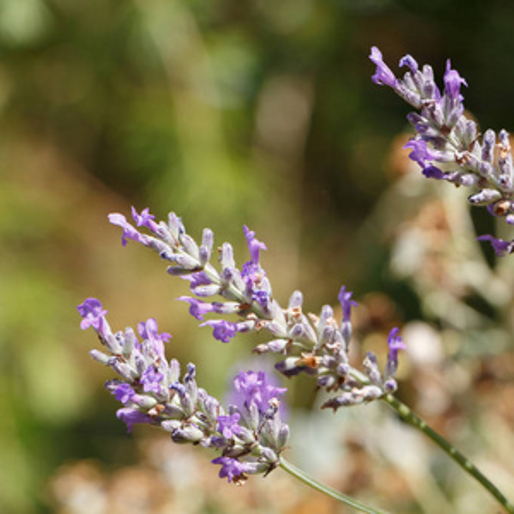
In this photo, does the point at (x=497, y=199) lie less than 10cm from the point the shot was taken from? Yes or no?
No
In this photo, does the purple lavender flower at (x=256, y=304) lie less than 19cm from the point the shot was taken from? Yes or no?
No
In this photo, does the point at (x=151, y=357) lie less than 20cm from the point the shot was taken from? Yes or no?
No
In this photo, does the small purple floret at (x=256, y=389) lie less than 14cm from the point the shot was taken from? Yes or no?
No
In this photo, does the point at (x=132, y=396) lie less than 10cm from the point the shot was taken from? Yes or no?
No
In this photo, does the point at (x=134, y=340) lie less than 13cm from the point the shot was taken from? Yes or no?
No
